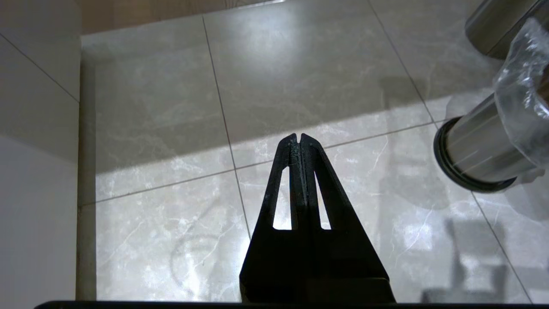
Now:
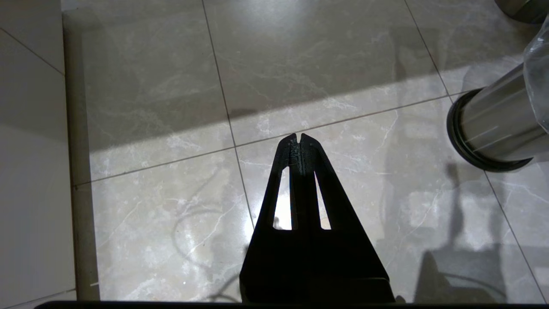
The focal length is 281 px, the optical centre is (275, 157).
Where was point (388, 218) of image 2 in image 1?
[382, 237]
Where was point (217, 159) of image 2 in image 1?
[218, 181]
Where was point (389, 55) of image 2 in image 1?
[377, 86]
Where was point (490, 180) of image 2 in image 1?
[478, 201]
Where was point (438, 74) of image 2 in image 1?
[423, 103]
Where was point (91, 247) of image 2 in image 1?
[91, 267]
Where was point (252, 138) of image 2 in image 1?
[252, 161]
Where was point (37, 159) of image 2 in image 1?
[50, 177]
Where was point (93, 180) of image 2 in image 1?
[98, 201]
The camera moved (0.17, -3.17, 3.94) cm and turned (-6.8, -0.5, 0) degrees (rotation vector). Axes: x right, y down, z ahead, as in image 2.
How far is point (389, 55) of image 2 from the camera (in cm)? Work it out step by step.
Same point in image 1: (377, 86)
Lens distortion: small
With the camera's turn undone = (377, 86) rotated by (6.8, 0.5, 0) degrees = (384, 49)
Disparity in y = 49 - 55 = -6 px, too small to triangulate
Estimated depth: about 83.0 cm
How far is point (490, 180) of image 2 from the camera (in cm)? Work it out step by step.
Same point in image 1: (478, 201)
Lens distortion: small
With the camera's turn undone = (478, 201) rotated by (6.8, 0.5, 0) degrees = (479, 167)
Disparity in y = 167 - 180 = -13 px
Pixels from centre = 167 - 157 = 10 px
Depth = (focal length * move down - pixels from centre * move ahead) / disparity = (281 * (-3.17) - 10 * 3.94) / (-13) = (-890.77 - 39.4) / (-13) = -930.17 / (-13) = 71.6 cm
